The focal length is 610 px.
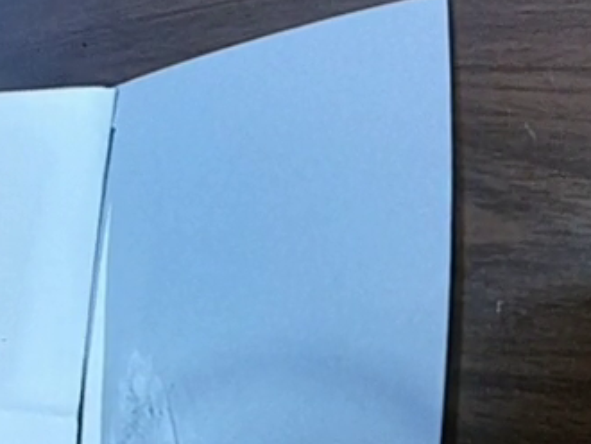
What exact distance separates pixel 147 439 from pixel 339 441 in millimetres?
50

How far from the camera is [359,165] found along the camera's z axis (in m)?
0.118

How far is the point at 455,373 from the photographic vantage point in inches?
3.88

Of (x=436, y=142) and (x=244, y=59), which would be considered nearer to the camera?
(x=436, y=142)

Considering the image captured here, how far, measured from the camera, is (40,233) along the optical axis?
160mm

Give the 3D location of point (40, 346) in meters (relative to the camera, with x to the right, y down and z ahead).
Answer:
(-0.070, 0.033, 0.155)

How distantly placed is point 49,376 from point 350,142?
0.333ft

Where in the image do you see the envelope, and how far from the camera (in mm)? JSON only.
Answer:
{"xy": [285, 307], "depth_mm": 119}

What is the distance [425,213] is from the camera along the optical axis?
0.354 ft

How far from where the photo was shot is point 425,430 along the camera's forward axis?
9.8 cm

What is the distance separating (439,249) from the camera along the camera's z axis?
10.5 cm

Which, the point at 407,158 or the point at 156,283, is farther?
the point at 156,283

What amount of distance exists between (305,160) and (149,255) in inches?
1.81

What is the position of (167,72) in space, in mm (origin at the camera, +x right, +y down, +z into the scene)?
(-33, -40, 156)

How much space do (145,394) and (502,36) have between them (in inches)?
4.28

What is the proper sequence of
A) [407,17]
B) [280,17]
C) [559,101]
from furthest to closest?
[280,17] > [407,17] > [559,101]

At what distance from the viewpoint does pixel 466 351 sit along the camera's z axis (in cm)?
9.9

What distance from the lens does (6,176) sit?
0.536 ft
